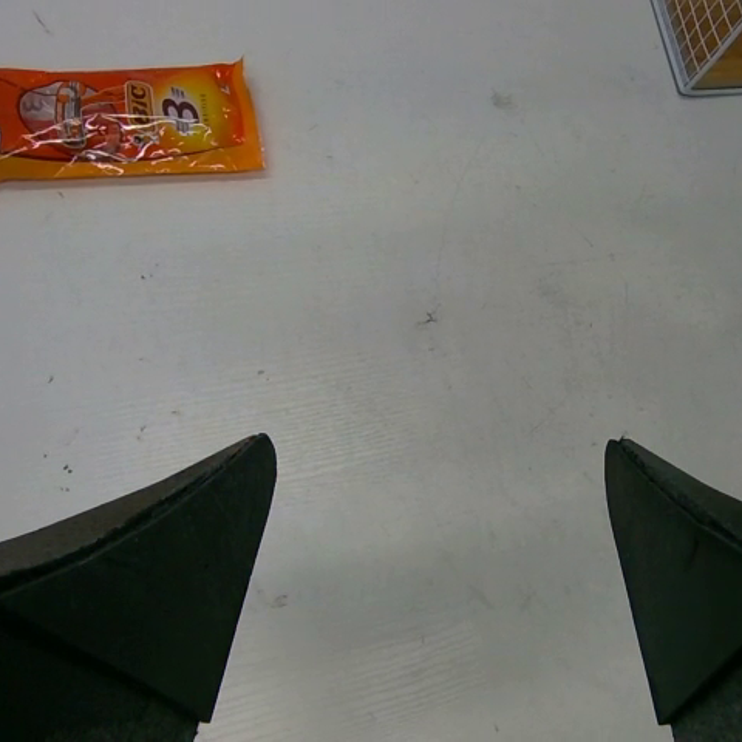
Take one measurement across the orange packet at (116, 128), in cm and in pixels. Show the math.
Physical size ≈ 6.3 cm
Opposite edges: (115, 70), (117, 176)
Size in pixels = √((117 - 115)² + (176 - 70)²) = 106 px
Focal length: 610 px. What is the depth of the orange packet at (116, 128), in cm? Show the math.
Distance = focal length · physical size / size in pixels = 610 · 6.3 / 106 = 36.3 cm
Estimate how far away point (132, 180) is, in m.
0.363
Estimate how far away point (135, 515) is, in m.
0.092
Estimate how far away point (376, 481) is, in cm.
35.8
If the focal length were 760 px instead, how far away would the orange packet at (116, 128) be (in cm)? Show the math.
Distance = focal length · physical size / size in pixels = 760 · 6.3 / 106 = 45.2 cm
